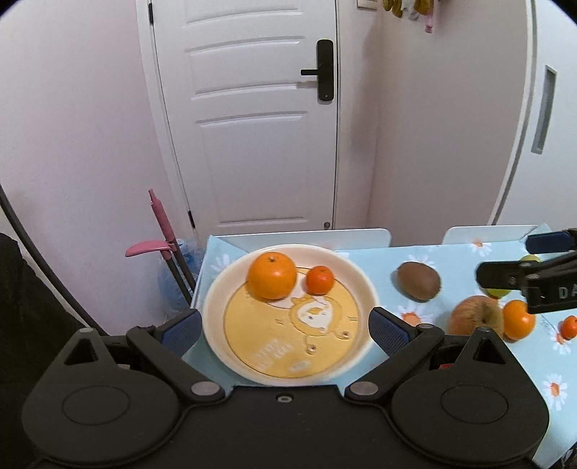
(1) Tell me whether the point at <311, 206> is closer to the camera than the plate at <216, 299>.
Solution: no
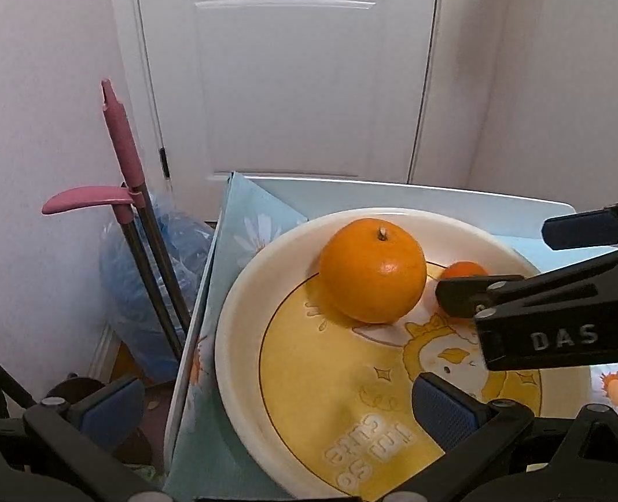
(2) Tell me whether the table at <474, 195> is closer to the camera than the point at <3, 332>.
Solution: yes
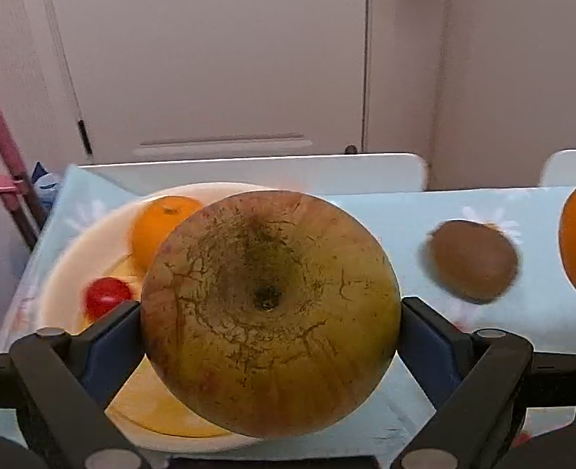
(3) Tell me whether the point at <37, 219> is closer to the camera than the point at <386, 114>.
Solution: yes
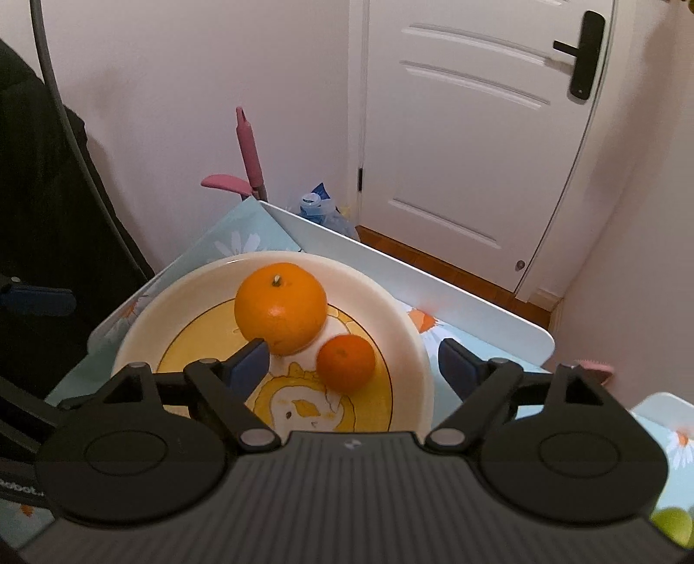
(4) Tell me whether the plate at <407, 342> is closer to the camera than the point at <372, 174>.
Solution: yes
